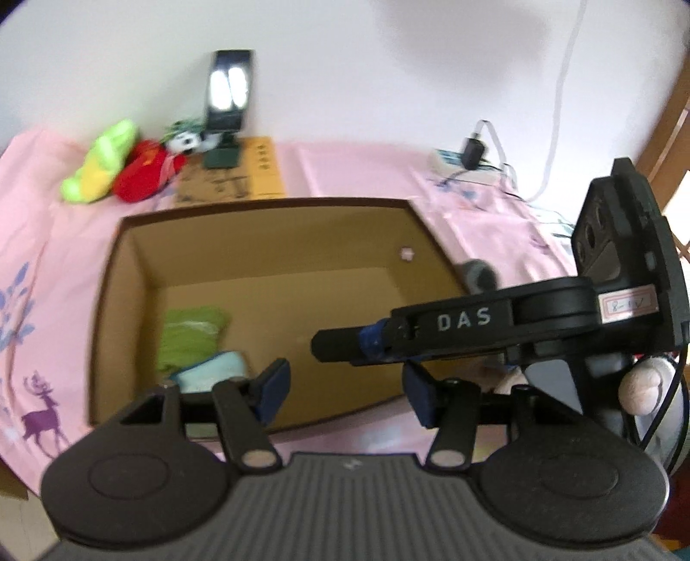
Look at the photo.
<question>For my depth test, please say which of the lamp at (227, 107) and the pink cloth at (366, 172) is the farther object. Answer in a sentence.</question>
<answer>The pink cloth sits farther back.</answer>
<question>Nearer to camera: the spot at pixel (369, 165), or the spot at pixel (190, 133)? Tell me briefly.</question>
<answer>The spot at pixel (190, 133), it seems.</answer>
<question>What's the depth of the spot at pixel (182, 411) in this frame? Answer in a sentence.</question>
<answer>That's 78 millimeters.</answer>
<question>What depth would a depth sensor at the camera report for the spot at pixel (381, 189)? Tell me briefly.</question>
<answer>Roughly 557 millimeters from the viewpoint.</answer>
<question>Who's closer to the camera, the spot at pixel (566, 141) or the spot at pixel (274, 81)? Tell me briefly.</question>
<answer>Should be the spot at pixel (274, 81).</answer>
